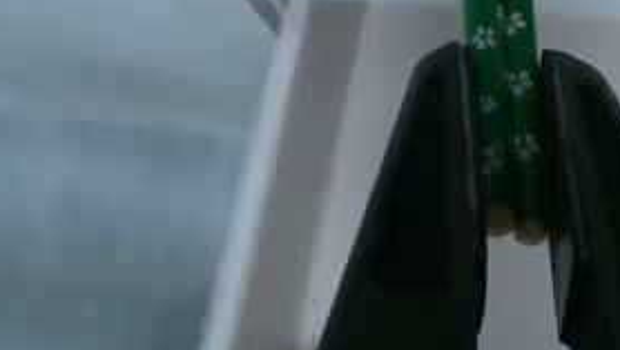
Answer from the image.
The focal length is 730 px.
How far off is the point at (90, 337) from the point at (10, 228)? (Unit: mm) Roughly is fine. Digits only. 214
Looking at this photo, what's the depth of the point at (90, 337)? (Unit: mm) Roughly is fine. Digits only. 1130
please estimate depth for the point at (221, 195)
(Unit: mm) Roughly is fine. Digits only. 1110
